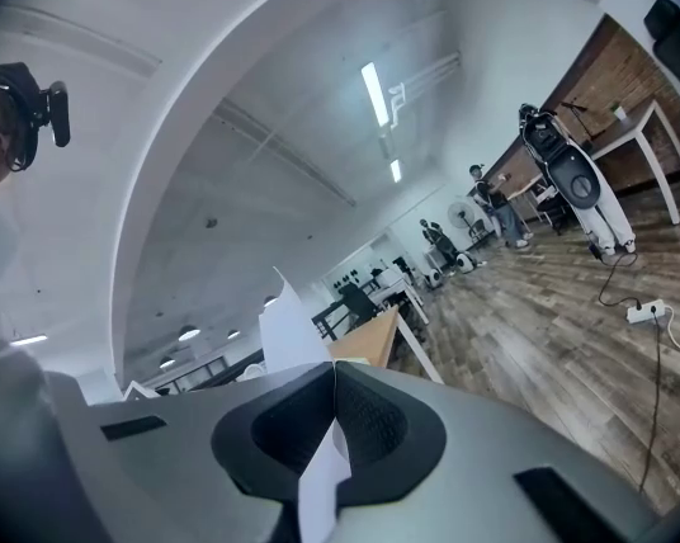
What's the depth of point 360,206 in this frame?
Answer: about 600.1 centimetres
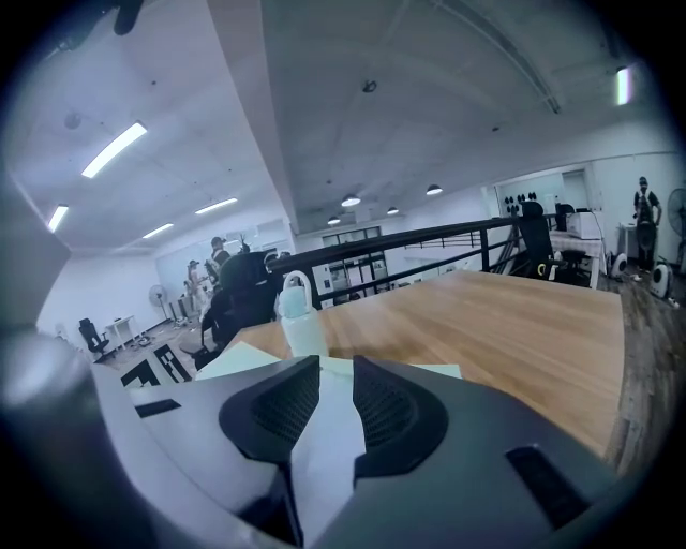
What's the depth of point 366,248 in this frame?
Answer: about 82.3 centimetres
